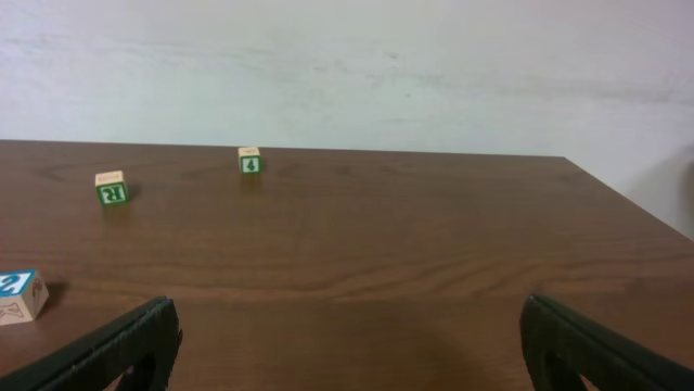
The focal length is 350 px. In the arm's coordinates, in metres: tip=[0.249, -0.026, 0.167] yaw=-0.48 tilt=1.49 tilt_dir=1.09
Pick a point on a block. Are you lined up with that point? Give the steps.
Block: pixel (23, 287)
Where the gripper would land if it went straight down: below the image
Error right in the image: about -0.247 m
Error up in the image: about 0.137 m
Image right, in the arm's axes = (cos(yaw), sin(yaw)) = (cos(-0.48), sin(-0.48)) = (0.887, -0.462)
Image up, in the arm's axes = (-sin(yaw), cos(yaw)) = (0.462, 0.887)
Move = error right * image right + error up * image up = -0.247 * (0.887, -0.462) + 0.137 * (0.462, 0.887) = (-0.156, 0.236) m
New position = tip + move = (0.249, -0.026) + (-0.156, 0.236) = (0.093, 0.210) m
Distance to move = sqrt((-0.156)^2 + 0.236^2) = 0.283 m
Lined up (within 0.02 m)? 0.283 >= 0.02, so no
